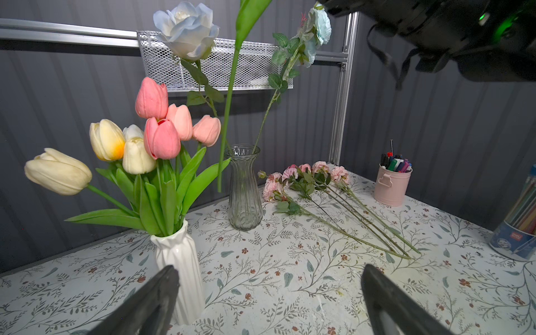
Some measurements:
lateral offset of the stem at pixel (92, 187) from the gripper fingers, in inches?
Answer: Left by 7.7 inches.
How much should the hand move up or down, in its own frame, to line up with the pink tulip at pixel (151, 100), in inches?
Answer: Up by 2.1 inches.
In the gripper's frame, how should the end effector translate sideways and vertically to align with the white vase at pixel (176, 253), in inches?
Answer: Left by 5.3 inches, down by 5.6 inches.
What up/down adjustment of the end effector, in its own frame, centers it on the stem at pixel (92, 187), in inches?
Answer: Down by 1.0 inches.
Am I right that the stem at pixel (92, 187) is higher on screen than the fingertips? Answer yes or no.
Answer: Yes.
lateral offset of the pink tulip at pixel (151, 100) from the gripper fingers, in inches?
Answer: Left by 5.4 inches.
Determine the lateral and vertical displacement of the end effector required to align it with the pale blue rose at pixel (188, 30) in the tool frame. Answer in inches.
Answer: Left by 3.7 inches, up by 4.8 inches.
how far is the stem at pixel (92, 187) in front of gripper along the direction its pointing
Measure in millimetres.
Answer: About 113 millimetres.
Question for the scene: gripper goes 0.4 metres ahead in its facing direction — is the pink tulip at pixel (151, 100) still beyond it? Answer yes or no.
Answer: No.
